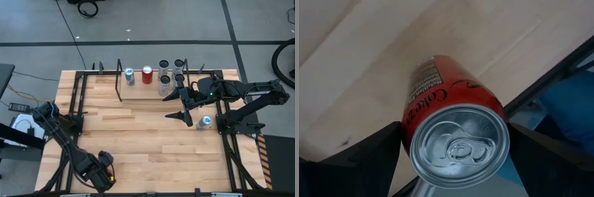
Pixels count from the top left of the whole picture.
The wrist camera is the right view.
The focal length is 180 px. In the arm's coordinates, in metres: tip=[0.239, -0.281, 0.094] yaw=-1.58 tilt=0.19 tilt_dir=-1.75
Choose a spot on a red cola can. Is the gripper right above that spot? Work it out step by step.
Red cola can: at (451, 109)
Going straight down, the gripper lands at: (457, 131)
Error right in the image ≈ -0.008 m
Error up in the image ≈ 0.022 m
Image right, in the arm's axes = (cos(yaw), sin(yaw)) = (cos(-1.58), sin(-1.58)) = (-0.009, -1.000)
Image up, in the arm's axes = (-sin(yaw), cos(yaw)) = (1.000, -0.009)
Move = error right · image right + error up · image up = -0.008 · (-0.009, -1.000) + 0.022 · (1.000, -0.009) = (0.022, 0.008) m
New position = tip + move = (0.239, -0.281) + (0.022, 0.008) = (0.261, -0.273) m
Distance to move = √(0.022² + 0.008²) = 0.023 m
Lined up (within 0.02 m)? 0.023 ≥ 0.02, so no
